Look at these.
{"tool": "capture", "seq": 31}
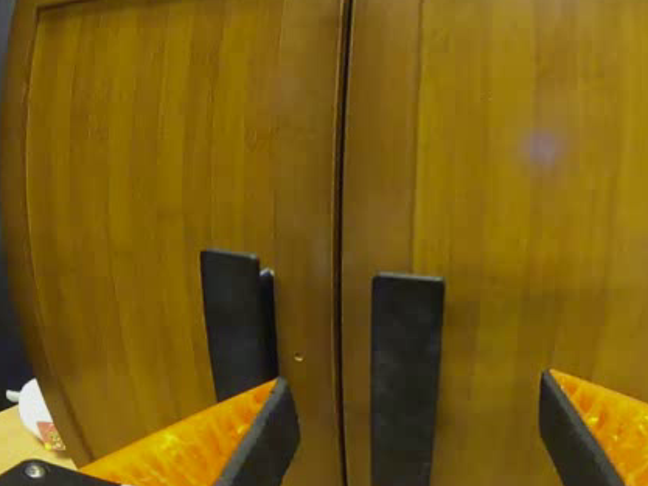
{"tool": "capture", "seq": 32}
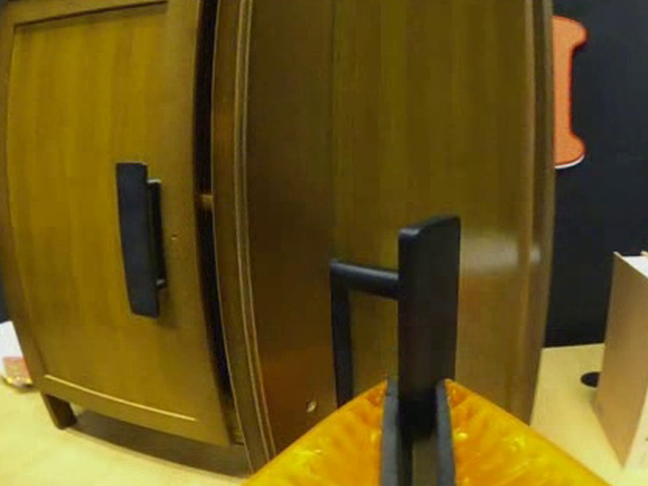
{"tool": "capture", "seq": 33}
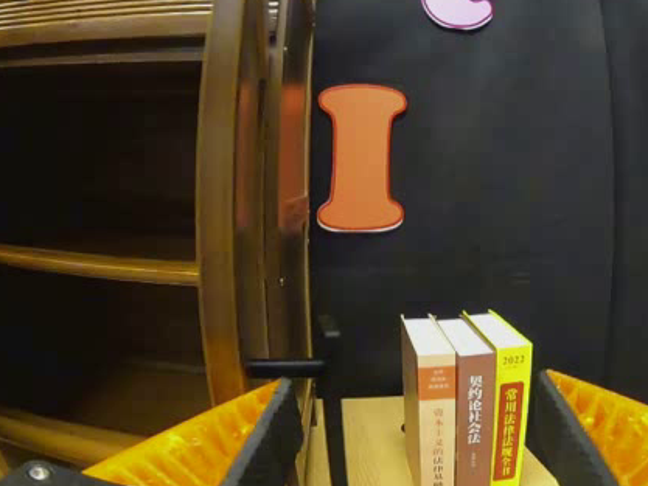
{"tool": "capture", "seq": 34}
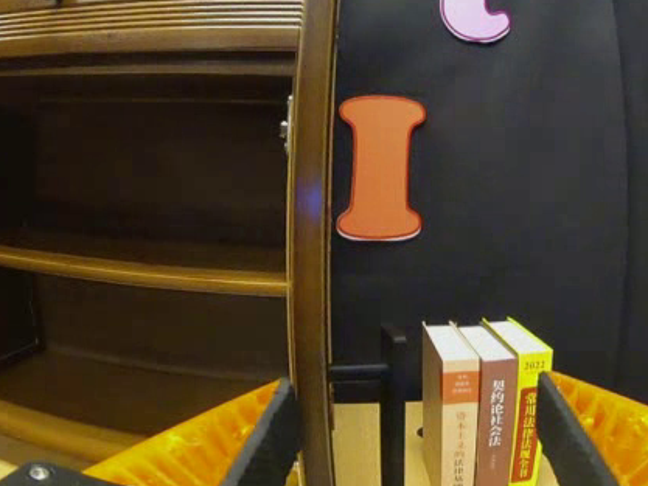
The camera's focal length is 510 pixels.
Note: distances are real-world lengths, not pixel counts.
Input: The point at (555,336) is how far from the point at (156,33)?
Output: Approximately 1.00 metres.
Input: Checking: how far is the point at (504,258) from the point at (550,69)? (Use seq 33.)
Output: Approximately 0.49 metres.
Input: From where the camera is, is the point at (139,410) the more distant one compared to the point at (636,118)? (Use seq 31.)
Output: Yes.
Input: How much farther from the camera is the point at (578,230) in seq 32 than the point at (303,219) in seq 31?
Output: 0.60 metres.
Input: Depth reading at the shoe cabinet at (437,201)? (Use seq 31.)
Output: Approximately 0.23 metres.
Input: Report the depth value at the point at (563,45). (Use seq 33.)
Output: Approximately 0.94 metres.
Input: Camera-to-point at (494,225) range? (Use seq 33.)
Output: Approximately 0.98 metres.
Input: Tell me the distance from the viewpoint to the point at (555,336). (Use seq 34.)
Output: Approximately 1.01 metres.
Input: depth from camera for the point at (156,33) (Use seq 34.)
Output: Approximately 0.43 metres.
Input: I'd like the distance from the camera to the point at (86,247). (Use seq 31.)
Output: Approximately 0.34 metres.
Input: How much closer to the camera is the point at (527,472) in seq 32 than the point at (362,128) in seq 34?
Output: 0.87 metres.
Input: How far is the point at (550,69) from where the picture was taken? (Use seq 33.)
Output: Approximately 0.94 metres.
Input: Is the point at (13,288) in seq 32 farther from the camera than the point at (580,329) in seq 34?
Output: No.
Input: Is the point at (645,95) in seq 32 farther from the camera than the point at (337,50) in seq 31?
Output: Yes.
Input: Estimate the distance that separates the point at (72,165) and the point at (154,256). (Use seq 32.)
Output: Approximately 0.15 metres.
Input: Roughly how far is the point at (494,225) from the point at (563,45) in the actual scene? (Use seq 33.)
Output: Approximately 0.49 metres.
